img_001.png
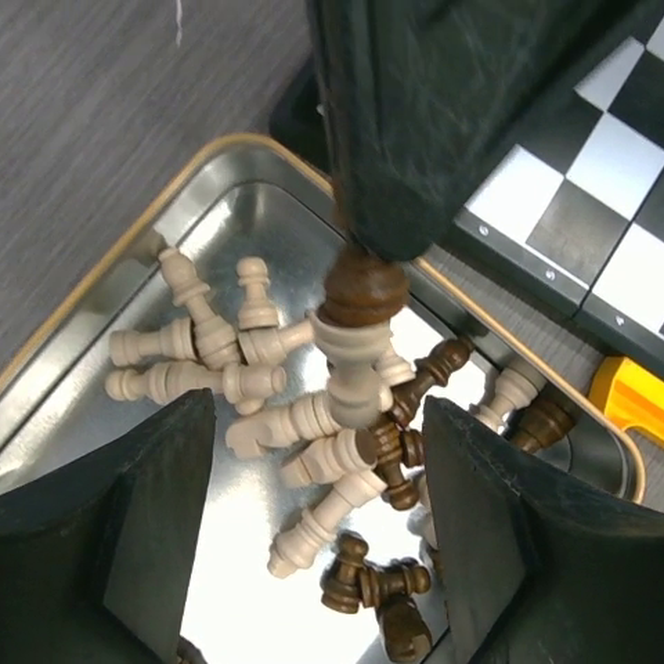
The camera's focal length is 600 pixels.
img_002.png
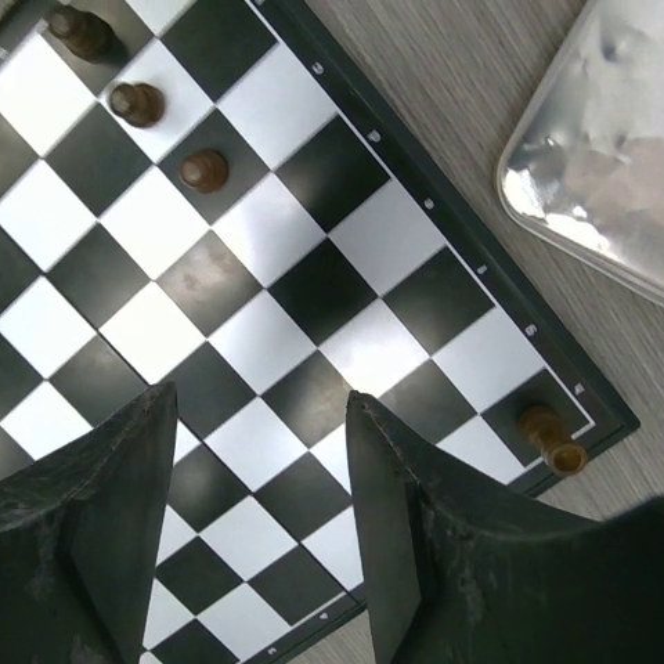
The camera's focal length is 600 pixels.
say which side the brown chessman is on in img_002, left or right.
left
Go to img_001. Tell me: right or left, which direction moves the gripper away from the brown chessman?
left
